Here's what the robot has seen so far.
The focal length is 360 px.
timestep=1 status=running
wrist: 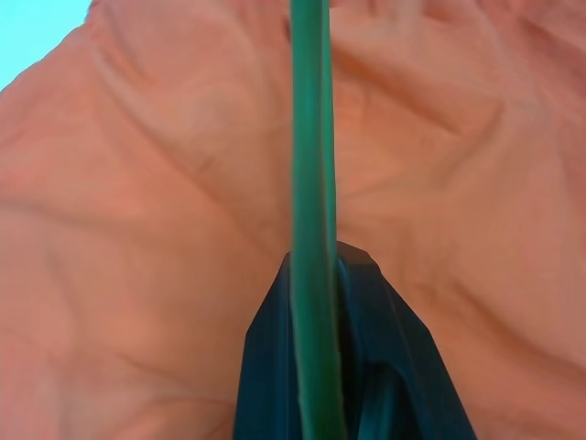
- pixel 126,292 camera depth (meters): 0.124
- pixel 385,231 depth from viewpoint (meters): 0.112
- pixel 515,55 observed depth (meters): 0.147
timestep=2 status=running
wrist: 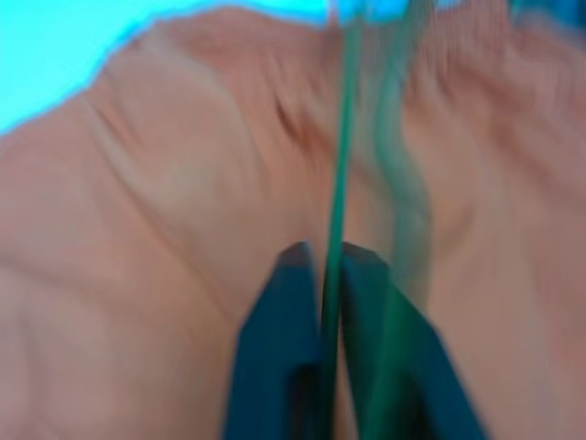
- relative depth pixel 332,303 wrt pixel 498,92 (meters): -0.106
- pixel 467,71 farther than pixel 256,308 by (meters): 0.127
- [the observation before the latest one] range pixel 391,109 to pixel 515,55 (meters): 0.061
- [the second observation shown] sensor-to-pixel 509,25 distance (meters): 0.209
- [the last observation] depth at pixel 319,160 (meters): 0.177
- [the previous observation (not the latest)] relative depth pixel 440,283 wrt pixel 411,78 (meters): -0.034
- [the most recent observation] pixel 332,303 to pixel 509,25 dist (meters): 0.215
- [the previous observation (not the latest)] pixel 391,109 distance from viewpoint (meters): 0.136
